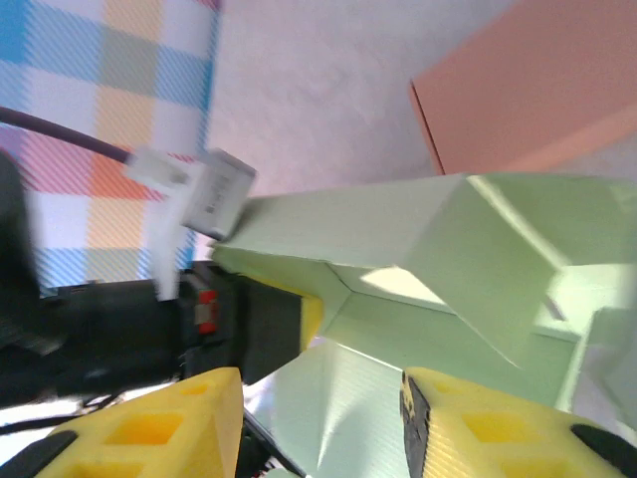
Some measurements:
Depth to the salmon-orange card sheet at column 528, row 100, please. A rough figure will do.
~252 millimetres.
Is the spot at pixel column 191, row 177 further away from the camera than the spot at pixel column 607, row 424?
No.
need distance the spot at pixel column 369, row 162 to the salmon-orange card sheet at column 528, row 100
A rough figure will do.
~173 millimetres.
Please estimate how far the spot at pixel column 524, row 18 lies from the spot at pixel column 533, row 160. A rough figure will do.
~93 millimetres.
